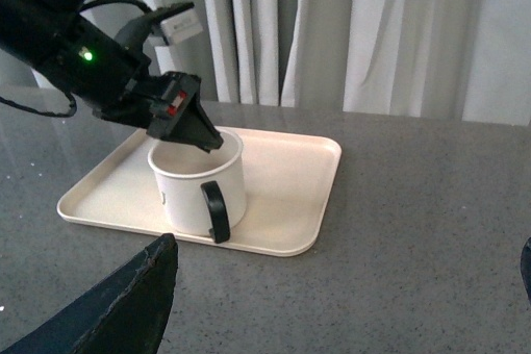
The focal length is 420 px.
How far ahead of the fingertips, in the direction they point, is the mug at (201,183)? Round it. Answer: 25 centimetres in the pointing direction.
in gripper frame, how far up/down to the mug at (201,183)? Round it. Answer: Go 15 centimetres down.
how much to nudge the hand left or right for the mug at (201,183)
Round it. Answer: Just about 12 centimetres to the left.
